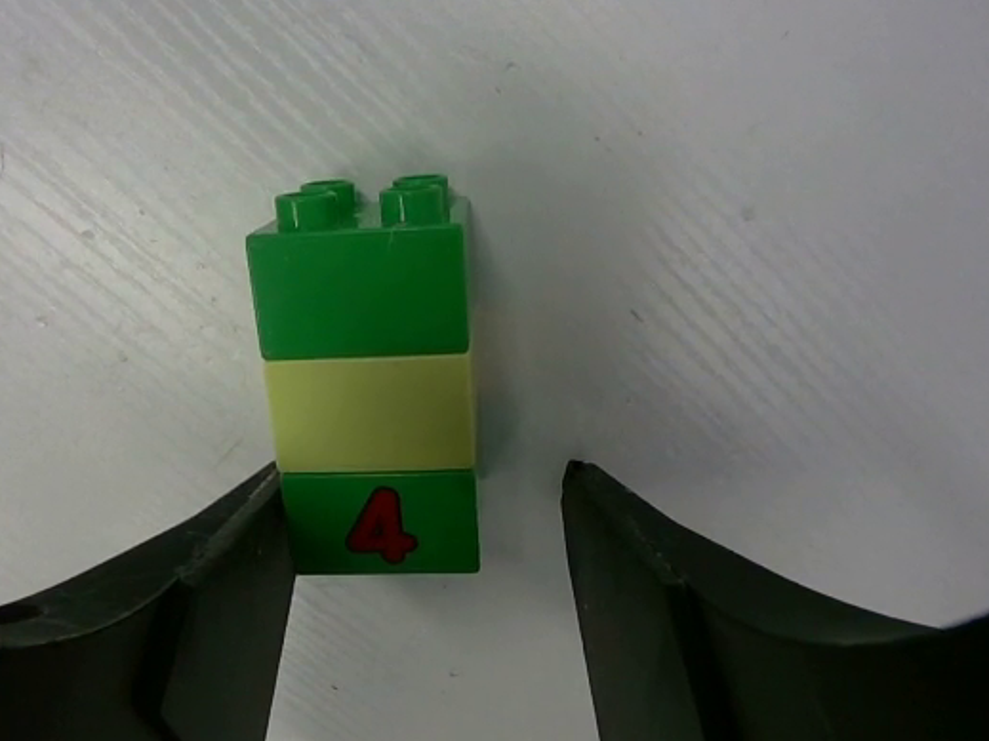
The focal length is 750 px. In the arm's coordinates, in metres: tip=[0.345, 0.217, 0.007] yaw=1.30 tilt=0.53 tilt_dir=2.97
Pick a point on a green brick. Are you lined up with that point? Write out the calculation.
Green brick: pixel (439, 500)
Where the gripper would land: (430, 477)
Gap right in the picture ≈ 0.003 m
Gap up in the picture ≈ 0.011 m (measured parallel to the ground, though from here the point appears below the landing spot)
Picture right, in the arm's axes = (cos(yaw), sin(yaw)) = (cos(1.30), sin(1.30)) = (0.267, 0.964)
Picture up, in the arm's axes = (-sin(yaw), cos(yaw)) = (-0.964, 0.267)
Move = gap right × picture right + gap up × picture up = 0.003 × (0.267, 0.964) + 0.011 × (-0.964, 0.267) = (-0.010, 0.006) m
Goal = tip + move = (0.345, 0.217) + (-0.010, 0.006) = (0.335, 0.223) m
Distance to move = √((-0.010)² + 0.006²) = 0.012 m
Lined up (within 0.02 m)? 0.012 < 0.02, so yes
